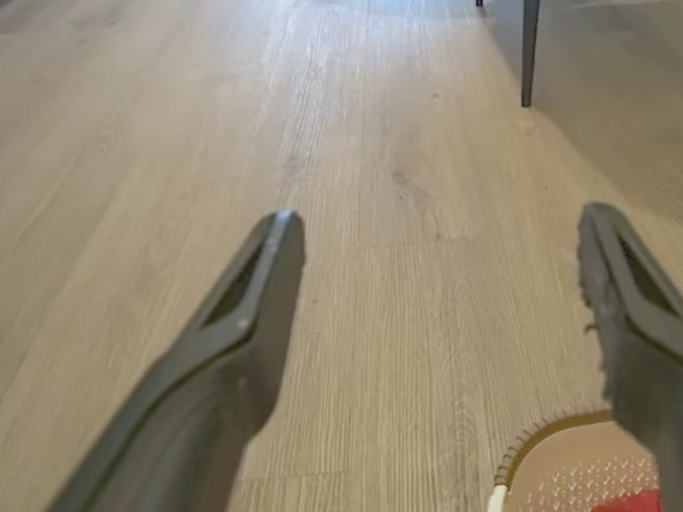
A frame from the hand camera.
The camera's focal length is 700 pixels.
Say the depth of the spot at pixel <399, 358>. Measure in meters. 0.765 meters
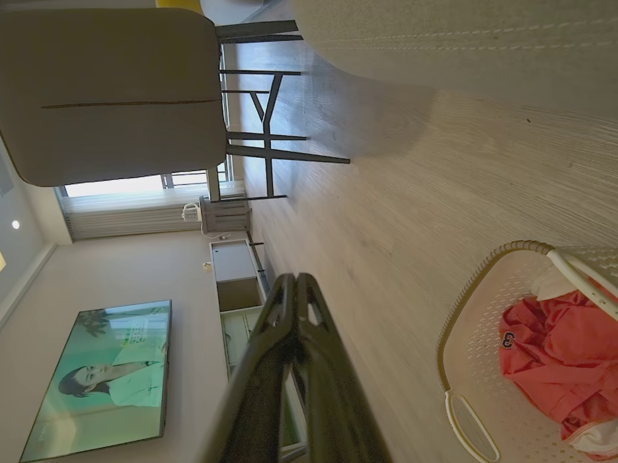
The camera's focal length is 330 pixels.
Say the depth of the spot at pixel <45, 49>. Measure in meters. 0.666 meters
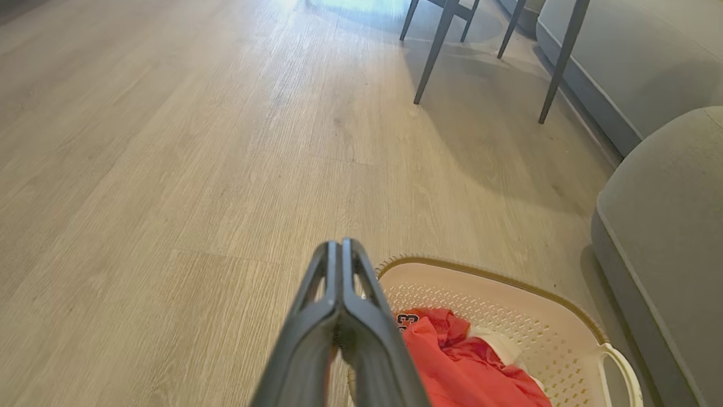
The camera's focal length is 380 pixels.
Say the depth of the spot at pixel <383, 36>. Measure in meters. 1.425 meters
